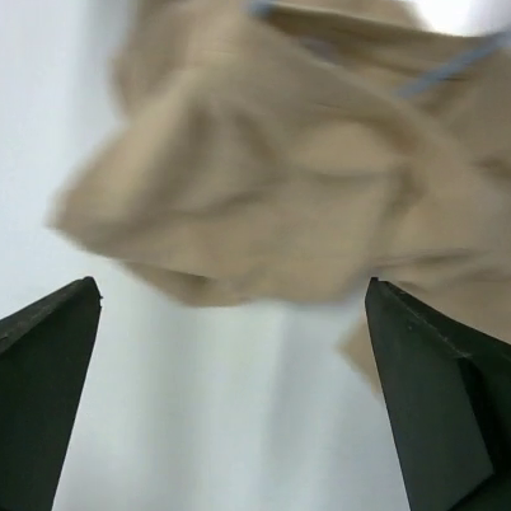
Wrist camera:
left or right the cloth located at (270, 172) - Right
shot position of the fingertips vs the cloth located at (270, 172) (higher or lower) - Lower
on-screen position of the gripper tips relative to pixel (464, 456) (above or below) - Above
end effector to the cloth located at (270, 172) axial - 4.9 in
